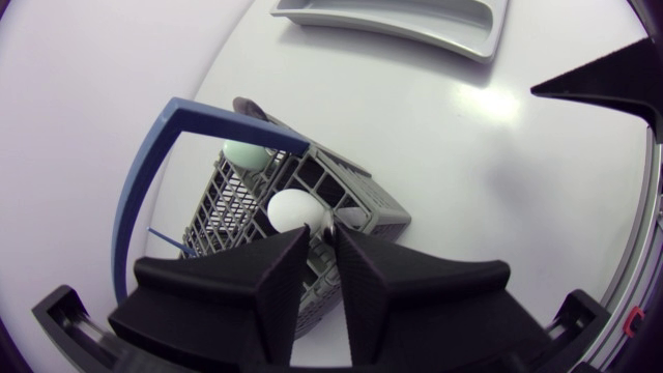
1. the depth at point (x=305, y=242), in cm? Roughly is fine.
Approx. 10 centimetres.
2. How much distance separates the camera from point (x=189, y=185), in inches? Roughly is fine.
Approx. 19 inches.
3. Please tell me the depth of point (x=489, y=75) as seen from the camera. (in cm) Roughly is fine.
Approx. 19 centimetres.
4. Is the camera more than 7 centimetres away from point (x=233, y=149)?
Yes.
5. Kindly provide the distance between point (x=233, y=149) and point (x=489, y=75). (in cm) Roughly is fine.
Approx. 26 centimetres.
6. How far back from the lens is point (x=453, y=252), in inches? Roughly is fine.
Approx. 7 inches.
